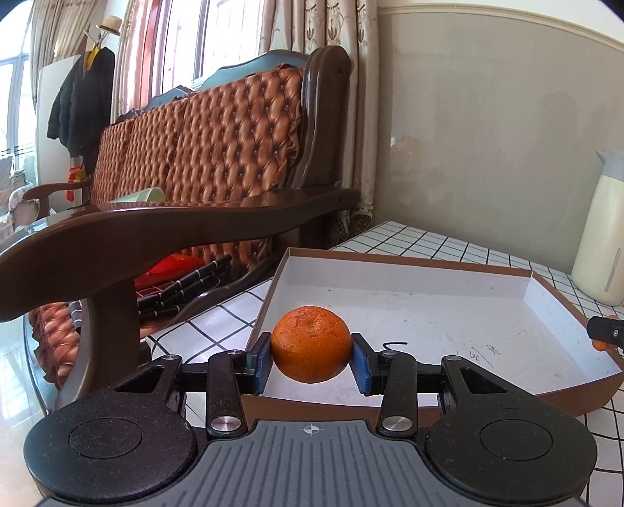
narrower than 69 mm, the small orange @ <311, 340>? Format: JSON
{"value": true}
